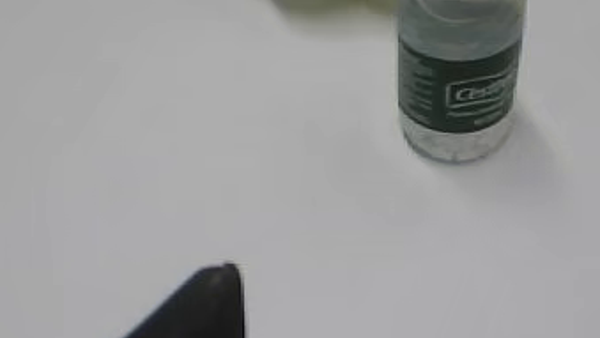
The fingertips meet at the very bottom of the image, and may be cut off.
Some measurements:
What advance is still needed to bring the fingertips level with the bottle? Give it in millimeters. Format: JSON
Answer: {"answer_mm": 262}
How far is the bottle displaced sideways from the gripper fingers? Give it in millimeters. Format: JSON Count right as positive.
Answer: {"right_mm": 20}
